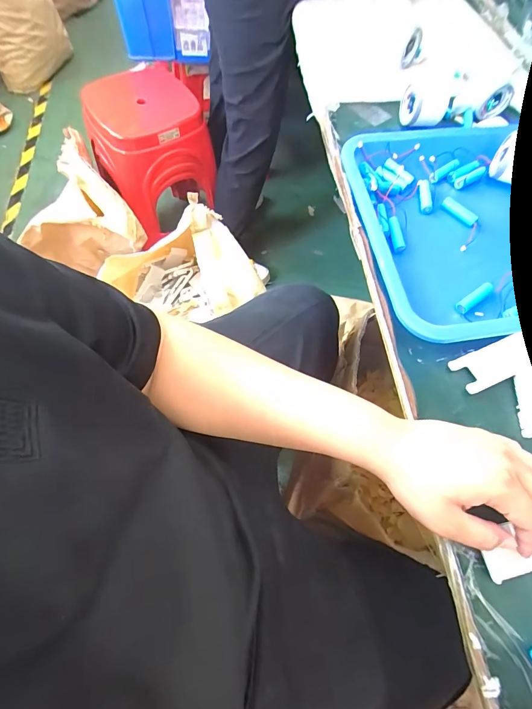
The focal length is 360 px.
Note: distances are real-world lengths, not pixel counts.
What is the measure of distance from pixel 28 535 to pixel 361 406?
260 mm

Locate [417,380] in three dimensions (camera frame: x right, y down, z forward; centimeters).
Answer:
(16.3, 2.7, 38.2)

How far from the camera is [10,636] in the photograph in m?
0.16

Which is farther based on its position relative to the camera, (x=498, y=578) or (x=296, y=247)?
(x=296, y=247)

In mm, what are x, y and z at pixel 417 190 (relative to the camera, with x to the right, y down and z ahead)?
(207, -225, 487)

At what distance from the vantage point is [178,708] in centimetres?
21.5

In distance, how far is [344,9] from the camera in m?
0.71

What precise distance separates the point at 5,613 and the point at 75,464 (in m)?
0.07

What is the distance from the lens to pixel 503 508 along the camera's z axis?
0.893ft

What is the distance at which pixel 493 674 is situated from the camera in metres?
0.27

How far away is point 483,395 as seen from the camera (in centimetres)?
37.1

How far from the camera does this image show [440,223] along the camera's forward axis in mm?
469

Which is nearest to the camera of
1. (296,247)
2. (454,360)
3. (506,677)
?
(506,677)

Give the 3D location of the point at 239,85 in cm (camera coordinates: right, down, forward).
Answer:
(-5.8, -59.3, 78.6)

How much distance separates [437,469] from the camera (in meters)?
0.29

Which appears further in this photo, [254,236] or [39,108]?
[39,108]

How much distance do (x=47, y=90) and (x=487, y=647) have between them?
7.687ft

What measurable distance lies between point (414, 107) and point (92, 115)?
811mm

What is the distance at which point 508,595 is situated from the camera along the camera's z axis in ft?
0.99

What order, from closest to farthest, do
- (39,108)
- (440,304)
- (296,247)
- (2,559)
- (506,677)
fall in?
(2,559)
(506,677)
(440,304)
(296,247)
(39,108)

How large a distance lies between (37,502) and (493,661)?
0.35 meters

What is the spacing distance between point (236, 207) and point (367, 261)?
28.38 inches

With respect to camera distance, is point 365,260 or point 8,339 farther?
point 365,260
